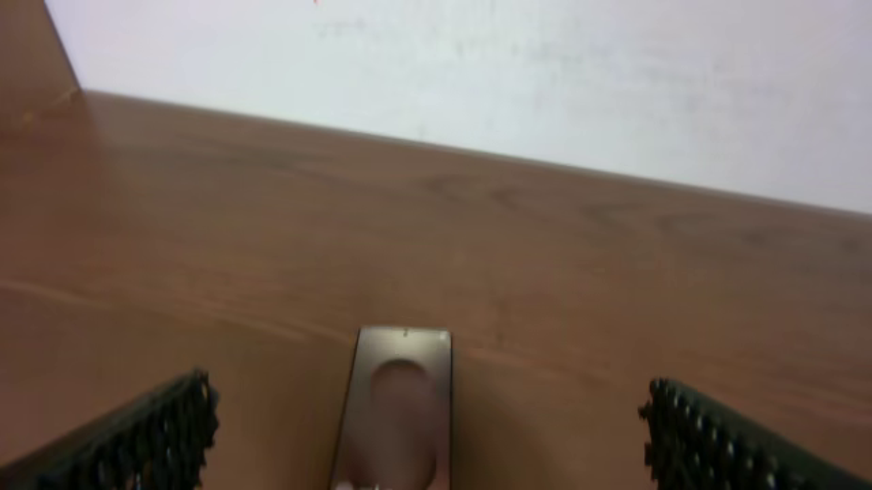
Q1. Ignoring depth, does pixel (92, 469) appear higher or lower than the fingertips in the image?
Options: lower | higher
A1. lower

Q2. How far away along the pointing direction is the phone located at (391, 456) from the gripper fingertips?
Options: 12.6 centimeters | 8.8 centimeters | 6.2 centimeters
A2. 12.6 centimeters

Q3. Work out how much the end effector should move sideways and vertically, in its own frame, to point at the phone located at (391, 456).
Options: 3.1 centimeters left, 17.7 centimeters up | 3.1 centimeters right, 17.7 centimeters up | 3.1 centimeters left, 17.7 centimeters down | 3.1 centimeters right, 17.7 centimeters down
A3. 3.1 centimeters left, 17.7 centimeters down

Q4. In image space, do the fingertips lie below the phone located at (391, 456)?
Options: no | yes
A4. no

